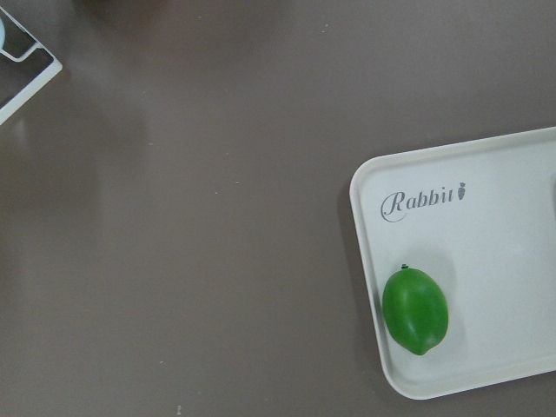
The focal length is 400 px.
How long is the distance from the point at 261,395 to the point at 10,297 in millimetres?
235

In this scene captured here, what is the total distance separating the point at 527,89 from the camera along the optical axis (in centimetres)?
41.1

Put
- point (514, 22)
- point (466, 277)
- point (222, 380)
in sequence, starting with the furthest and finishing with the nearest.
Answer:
point (514, 22), point (466, 277), point (222, 380)

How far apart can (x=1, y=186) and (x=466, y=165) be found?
0.435m

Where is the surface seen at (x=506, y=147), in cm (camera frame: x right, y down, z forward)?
(22.6, -6.3, 40.0)

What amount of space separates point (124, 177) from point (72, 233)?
67mm

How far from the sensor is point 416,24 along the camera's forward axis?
1.351 feet

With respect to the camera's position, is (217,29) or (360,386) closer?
(360,386)

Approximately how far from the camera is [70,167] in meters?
0.370

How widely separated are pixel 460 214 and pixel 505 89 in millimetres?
140

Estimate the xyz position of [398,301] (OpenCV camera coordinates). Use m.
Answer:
(0.099, 0.074, 0.334)

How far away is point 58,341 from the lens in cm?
35.0

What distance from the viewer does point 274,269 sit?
37.0 centimetres

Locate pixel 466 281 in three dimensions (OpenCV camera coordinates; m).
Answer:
(0.177, 0.067, 0.379)

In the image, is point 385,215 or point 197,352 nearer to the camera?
point 197,352

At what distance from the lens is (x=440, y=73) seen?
1.334 feet

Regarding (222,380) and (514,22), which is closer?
(222,380)

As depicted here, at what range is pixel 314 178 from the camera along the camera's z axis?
384 millimetres

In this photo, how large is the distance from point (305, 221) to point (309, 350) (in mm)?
116

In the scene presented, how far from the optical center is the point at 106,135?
37.6cm

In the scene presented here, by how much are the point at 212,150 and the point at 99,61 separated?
5.47 inches

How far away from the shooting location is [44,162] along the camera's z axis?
1.212 feet

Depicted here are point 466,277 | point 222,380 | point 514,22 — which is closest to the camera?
point 222,380
